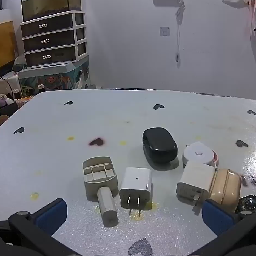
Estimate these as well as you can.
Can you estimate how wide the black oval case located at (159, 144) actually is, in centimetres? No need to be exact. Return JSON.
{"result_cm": 5}
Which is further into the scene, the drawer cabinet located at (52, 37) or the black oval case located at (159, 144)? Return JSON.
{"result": "drawer cabinet"}
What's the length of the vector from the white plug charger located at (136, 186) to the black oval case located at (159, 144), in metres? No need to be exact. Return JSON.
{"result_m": 0.09}
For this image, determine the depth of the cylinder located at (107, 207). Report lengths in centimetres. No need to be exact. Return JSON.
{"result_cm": 25}
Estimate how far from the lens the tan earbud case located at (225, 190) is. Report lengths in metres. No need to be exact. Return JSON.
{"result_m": 0.23}
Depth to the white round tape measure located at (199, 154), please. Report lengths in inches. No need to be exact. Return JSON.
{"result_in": 12}
